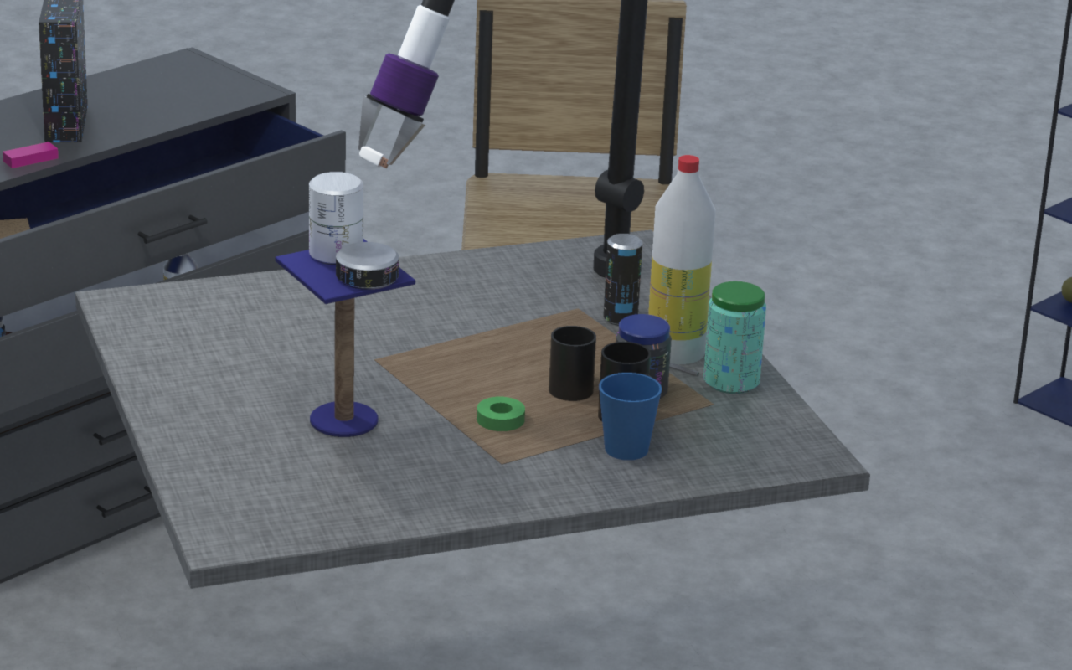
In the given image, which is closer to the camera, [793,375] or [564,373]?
[564,373]

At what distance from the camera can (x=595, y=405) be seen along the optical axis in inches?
146.23

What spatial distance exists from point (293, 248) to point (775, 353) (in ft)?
4.630

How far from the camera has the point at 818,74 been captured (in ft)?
23.811

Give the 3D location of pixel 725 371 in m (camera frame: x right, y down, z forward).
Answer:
(0.274, 0.053, 3.745)

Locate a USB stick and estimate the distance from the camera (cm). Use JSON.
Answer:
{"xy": [373, 157], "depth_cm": 358.5}

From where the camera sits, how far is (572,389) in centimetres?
371.5

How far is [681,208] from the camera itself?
3.738 metres

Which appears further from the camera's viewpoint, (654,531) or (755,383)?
(654,531)

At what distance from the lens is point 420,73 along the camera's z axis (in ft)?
11.603

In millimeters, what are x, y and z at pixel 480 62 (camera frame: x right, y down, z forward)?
(-112, -551, 5241)

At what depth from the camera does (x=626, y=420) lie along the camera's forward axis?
3.540 meters

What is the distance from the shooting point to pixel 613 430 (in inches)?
140.06

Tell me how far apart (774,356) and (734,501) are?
2198 mm

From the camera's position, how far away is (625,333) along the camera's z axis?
145.23 inches

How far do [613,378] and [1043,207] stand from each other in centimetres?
200.2

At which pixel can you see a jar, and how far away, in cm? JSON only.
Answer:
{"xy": [734, 337], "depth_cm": 371.8}

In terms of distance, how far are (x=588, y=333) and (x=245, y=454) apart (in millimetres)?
533
